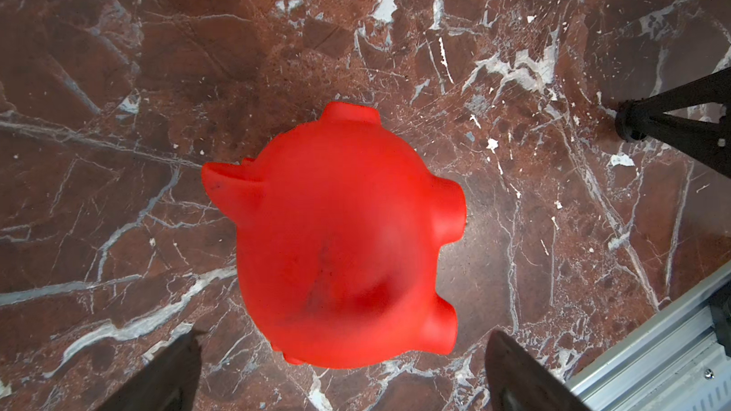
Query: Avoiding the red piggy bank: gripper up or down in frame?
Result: down
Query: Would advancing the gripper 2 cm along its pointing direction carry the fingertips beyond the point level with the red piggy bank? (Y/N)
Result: N
